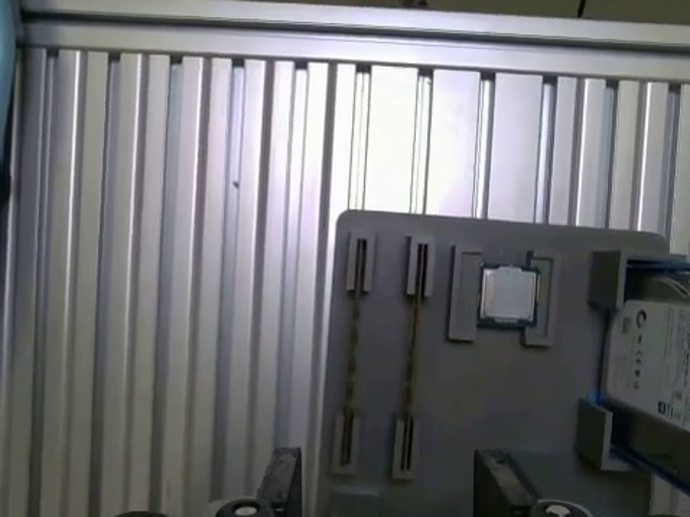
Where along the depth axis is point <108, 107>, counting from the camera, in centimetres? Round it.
~37 cm
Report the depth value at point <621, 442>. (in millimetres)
~316 mm
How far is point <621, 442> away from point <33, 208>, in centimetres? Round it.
~38 cm
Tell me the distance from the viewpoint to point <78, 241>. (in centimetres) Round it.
~36 cm
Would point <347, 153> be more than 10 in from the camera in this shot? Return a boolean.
True
